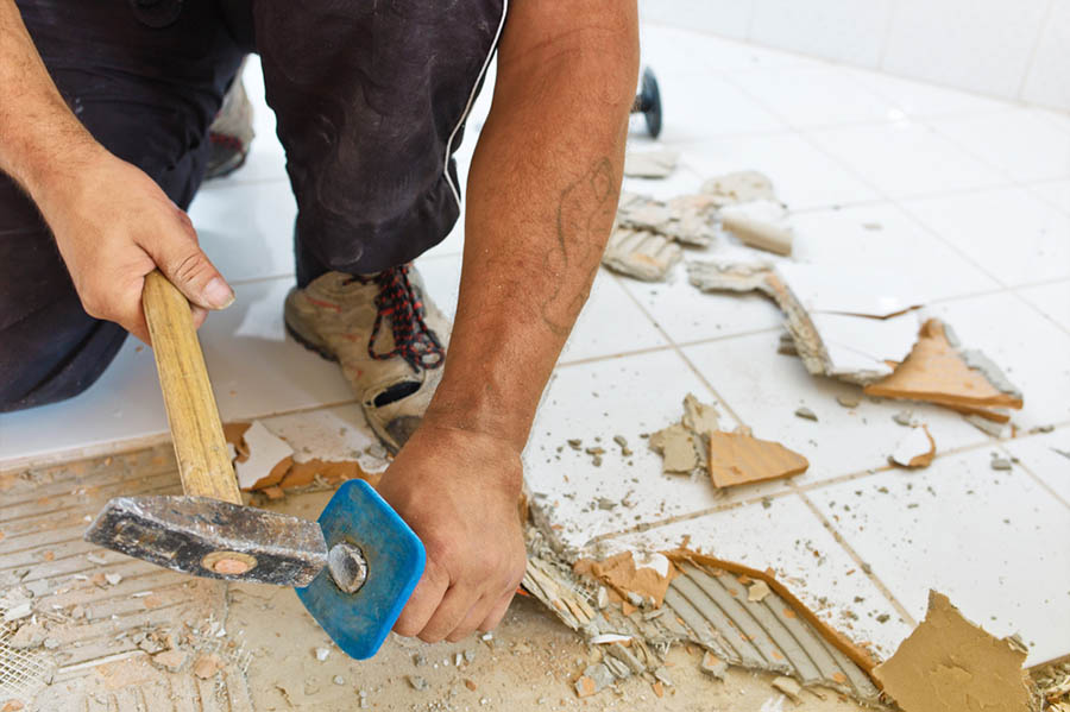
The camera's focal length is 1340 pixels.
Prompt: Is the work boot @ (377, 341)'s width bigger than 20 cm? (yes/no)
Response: no

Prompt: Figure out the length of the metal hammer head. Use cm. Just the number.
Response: 14.0

